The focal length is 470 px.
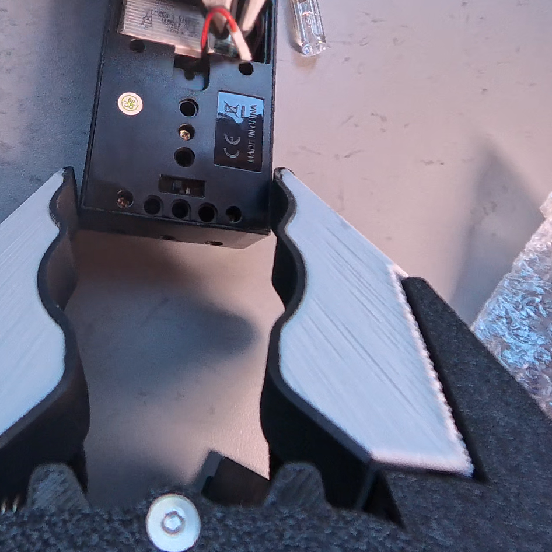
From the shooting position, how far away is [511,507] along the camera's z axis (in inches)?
2.68

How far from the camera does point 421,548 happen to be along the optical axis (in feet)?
0.191

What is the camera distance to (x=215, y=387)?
0.499 feet

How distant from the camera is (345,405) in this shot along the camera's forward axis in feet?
0.246

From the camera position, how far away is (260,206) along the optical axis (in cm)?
14.0

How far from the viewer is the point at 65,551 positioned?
0.049m

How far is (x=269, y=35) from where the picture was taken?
15.1cm

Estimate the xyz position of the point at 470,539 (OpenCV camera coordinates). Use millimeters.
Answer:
(21, 29, 64)

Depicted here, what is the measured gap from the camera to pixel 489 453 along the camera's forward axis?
2.89 inches

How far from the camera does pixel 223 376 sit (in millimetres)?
154
